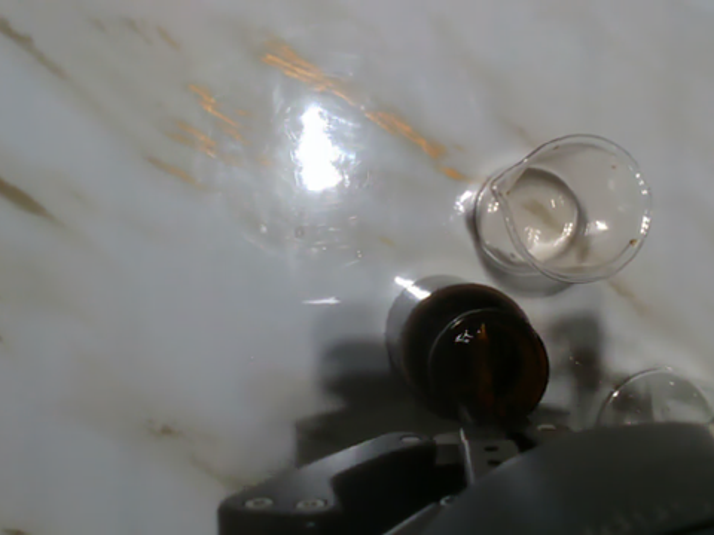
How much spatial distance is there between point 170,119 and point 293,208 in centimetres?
7.2

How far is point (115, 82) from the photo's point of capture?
322mm

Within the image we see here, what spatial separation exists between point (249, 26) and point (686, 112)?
22.1 centimetres

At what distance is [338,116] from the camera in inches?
12.91

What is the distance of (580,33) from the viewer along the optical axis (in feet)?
1.087

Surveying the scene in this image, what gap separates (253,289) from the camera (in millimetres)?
329

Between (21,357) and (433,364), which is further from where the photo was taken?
(21,357)

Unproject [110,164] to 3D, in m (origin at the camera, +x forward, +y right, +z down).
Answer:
(0.323, -0.116, -0.049)

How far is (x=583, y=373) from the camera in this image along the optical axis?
339 millimetres

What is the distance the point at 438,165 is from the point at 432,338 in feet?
0.379

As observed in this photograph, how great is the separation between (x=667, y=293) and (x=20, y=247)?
317mm

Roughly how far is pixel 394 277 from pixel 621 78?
150 mm

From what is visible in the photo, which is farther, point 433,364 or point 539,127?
point 539,127

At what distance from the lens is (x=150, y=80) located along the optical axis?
1.060 ft

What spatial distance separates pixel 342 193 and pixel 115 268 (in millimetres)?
114

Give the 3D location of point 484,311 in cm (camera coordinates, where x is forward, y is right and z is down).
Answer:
(24.4, 4.6, 1.6)

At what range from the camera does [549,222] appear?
0.334 meters

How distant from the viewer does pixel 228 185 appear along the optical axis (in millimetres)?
326

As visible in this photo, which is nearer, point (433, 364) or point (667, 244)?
point (433, 364)

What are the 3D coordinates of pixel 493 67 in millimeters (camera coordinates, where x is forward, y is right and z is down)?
(330, 67, -98)

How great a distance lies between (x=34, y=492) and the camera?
0.326 m
